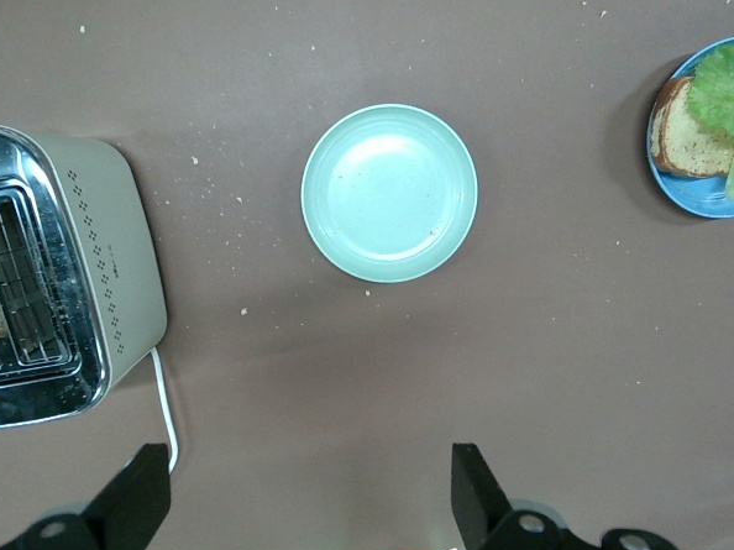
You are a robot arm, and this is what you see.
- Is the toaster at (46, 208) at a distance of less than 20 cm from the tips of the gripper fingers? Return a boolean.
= false
